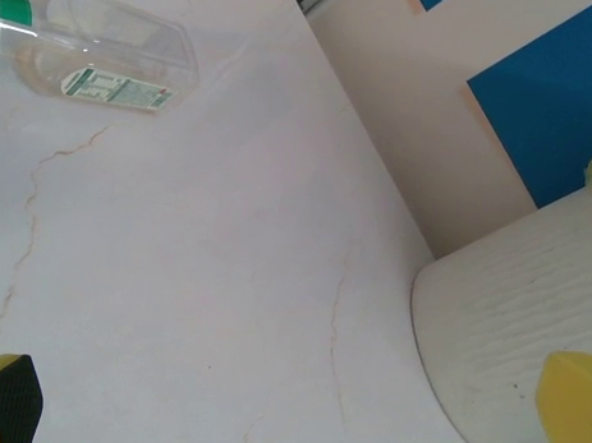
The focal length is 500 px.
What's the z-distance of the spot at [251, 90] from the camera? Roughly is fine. 50 centimeters
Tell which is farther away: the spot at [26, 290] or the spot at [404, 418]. the spot at [404, 418]
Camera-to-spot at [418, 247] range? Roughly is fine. 64 centimeters
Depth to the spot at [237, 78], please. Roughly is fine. 49 centimeters
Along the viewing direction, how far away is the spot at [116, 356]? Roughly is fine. 28 centimeters
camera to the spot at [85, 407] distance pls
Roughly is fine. 25 centimeters
